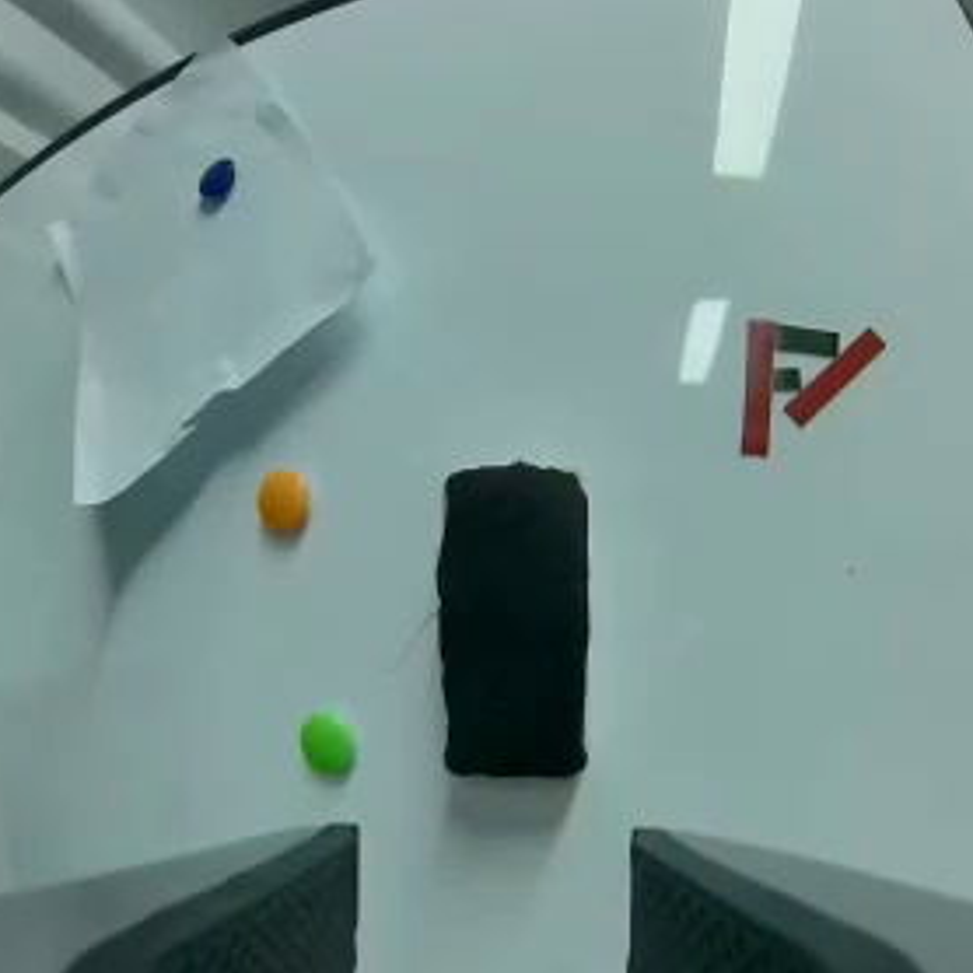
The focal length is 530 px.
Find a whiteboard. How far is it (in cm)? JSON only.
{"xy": [841, 642], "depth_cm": 18.0}
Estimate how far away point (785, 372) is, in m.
0.188
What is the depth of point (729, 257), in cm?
19.5
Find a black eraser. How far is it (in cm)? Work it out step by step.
Pixel: (516, 530)
Edge pixels: (512, 467), (512, 775)
Apparent size = 775 − 467 = 308 px
Physical size ≈ 11.2 cm
Distance from the camera = focal length × physical size / apparent size = 530 × 11.2 / 308 = 19.3 cm
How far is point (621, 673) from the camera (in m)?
0.205
